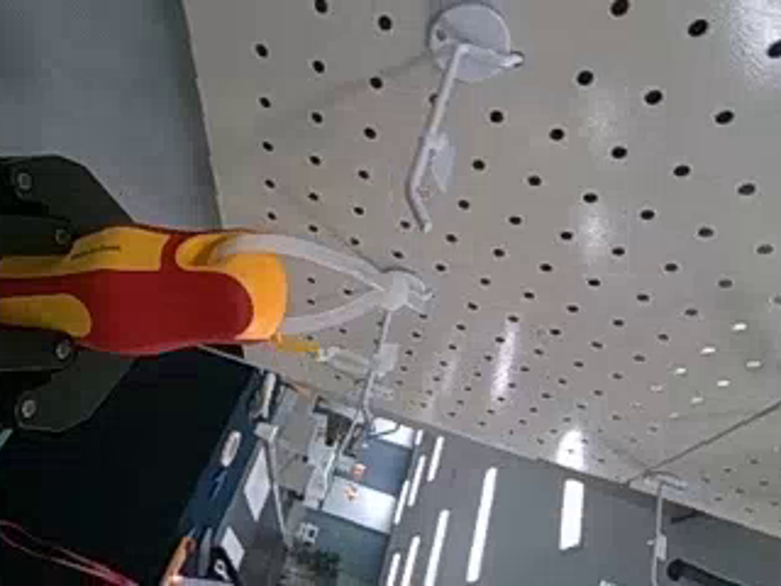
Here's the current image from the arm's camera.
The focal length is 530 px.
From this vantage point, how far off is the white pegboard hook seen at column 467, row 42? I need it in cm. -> 21.7cm.
